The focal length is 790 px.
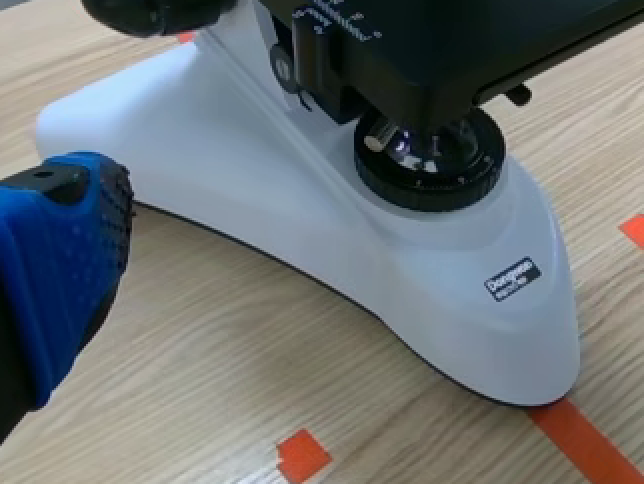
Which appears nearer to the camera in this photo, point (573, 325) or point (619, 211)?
point (573, 325)

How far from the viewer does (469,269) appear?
31.8 centimetres

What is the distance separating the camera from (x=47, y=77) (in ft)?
1.626

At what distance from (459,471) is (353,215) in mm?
115

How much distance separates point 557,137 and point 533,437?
0.636ft

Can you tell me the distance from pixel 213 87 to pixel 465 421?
0.644 feet

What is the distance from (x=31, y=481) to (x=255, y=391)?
0.096 meters

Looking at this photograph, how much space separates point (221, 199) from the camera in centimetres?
37.0

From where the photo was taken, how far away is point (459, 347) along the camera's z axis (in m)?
0.321

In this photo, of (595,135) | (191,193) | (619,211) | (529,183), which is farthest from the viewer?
(595,135)

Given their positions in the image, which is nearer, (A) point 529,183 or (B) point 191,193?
(A) point 529,183

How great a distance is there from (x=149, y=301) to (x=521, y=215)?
17.9 centimetres

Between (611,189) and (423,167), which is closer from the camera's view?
(423,167)

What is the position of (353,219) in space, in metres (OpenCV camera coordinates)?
(0.014, -0.010, 0.337)

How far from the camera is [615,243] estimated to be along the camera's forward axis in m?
0.402

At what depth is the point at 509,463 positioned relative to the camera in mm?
328

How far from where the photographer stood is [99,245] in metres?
0.112

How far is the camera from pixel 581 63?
1.641 ft

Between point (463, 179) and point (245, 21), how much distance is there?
111mm

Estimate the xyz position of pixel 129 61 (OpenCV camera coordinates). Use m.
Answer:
(-0.124, -0.117, 0.506)

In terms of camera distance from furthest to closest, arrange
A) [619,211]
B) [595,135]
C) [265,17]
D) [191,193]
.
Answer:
[595,135] → [619,211] → [191,193] → [265,17]

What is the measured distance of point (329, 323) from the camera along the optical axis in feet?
1.227

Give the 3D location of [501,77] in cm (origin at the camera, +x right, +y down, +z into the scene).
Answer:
(5.0, -4.6, 21.5)
